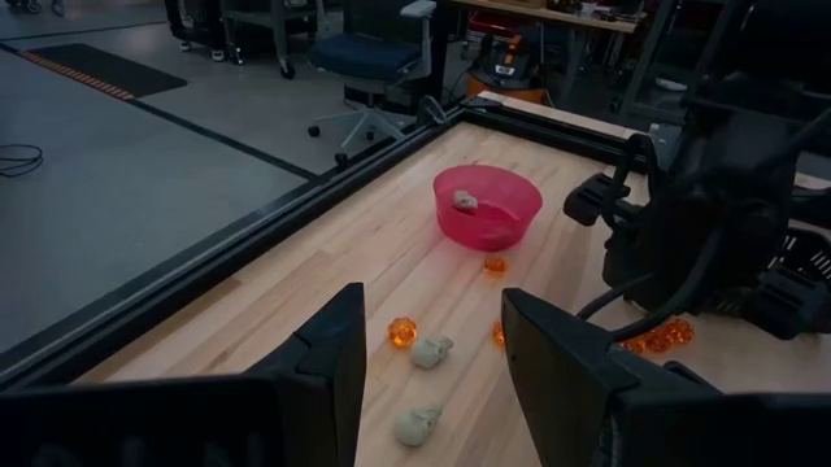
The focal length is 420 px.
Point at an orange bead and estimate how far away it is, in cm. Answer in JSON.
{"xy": [403, 330], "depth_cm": 33.6}
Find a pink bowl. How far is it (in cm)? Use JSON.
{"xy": [488, 228], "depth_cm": 42.2}
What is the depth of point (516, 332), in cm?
9.9
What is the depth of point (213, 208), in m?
1.879
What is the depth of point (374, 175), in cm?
54.5
